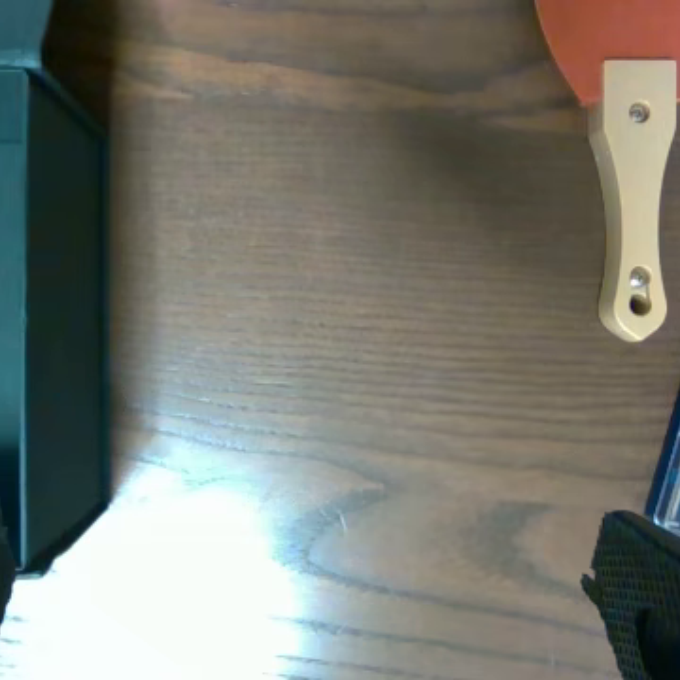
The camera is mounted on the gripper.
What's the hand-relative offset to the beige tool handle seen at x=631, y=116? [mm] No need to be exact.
152 millimetres to the right, 48 millimetres up, 224 millimetres forward

